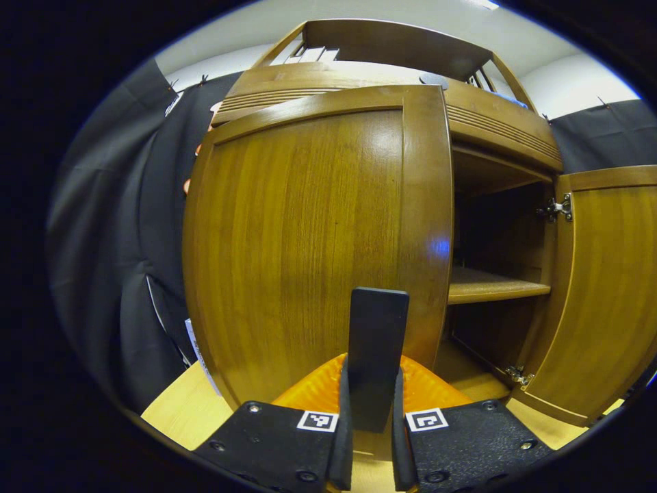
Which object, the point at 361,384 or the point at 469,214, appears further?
the point at 469,214

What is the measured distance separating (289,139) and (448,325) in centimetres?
72.1

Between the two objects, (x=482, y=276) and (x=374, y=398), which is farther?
(x=482, y=276)

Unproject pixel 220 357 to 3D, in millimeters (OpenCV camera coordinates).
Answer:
(-147, 155, 222)

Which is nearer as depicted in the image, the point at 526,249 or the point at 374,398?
the point at 374,398

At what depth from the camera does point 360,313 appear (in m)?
0.116

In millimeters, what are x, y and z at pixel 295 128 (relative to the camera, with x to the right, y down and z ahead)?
(-35, -120, 171)

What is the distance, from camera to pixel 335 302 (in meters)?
0.164

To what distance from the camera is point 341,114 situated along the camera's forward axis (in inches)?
6.10

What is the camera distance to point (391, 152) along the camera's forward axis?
0.143 meters

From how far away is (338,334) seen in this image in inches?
6.41

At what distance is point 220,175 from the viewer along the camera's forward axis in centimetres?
20.5

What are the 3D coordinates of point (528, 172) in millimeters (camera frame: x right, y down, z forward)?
(300, -137, 213)

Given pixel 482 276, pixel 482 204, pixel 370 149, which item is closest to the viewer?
pixel 370 149

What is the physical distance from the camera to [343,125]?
0.511 ft

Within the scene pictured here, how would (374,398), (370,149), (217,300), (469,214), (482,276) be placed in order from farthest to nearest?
(469,214) > (482,276) > (217,300) > (370,149) > (374,398)

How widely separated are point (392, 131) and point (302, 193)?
0.297ft

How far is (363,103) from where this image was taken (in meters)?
0.146

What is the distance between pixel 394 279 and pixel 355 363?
70 millimetres

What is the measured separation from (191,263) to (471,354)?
26.61 inches

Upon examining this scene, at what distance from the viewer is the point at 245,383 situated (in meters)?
0.211

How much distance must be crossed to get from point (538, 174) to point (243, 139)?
0.422 m

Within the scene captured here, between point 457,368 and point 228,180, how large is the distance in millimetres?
638
